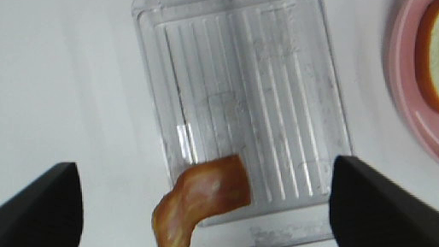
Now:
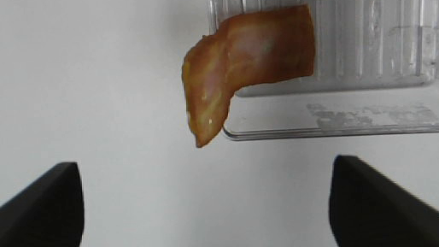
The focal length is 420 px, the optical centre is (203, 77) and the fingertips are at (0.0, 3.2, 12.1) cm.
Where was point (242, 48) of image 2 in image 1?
[197, 190]
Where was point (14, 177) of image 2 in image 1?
out of view
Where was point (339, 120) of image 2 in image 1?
[270, 238]
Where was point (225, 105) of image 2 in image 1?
[187, 238]
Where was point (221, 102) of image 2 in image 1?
[183, 237]
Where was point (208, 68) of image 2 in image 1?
[170, 216]
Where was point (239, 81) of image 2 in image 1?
[198, 216]
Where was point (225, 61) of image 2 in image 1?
[183, 205]
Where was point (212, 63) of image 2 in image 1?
[173, 211]
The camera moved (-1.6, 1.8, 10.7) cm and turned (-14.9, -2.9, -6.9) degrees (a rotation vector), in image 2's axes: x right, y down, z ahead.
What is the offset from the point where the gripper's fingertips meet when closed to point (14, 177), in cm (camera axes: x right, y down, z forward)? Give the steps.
Same point in image 1: out of view, so can't triangulate
Depth by eye: about 28.1 cm
Right of the camera: about -12.5 cm
Down from the camera: about 6.6 cm
Offset = (right, down, depth) - fingertips = (-12.5, 6.6, 28.1) - (0.0, 3.2, 12.1) = (-12.5, 3.4, 16.0) cm
Between the fingers? no
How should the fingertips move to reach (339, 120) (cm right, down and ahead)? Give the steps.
Same point in image 1: (270, 238)
Lens distortion: small
Corrected for the turn = (270, 238) rotated by (14.9, 2.9, 6.9) degrees = (275, 130)
Disparity in x = 275 - 339 = -64 px
Pixels from centre = 275 - 203 = 72 px
Depth = (focal length * move right - pixels from centre * move ahead) / disparity = (420 * (-1.6) - 72 * 10.7) / (-64) = (-672 - 770.4) / (-64) = -1442.4 / (-64) = 22.5 cm
Right of the camera = (x - centre x) * depth / focal length = (339 - 203) * 22.5 / 420 = 7.3 cm
Down from the camera = (y - centre y) * depth / focal length = (120 - 77) * 22.5 / 420 = 2.3 cm
Offset = (right, down, depth) - fingertips = (7.3, 2.3, 22.5) - (0.0, 3.2, 12.1) = (7.3, -0.9, 10.4) cm
Between the fingers? no
